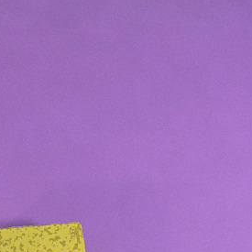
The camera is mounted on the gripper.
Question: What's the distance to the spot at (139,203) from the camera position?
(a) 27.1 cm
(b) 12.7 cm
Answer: a

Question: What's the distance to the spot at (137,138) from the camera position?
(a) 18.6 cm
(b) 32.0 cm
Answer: b

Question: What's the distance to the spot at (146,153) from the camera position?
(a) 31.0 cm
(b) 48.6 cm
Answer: a

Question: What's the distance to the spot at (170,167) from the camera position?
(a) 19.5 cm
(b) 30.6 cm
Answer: b

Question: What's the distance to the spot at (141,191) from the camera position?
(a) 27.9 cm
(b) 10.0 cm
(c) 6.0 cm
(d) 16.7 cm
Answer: a

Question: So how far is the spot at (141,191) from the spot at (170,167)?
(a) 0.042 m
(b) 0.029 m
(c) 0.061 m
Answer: a

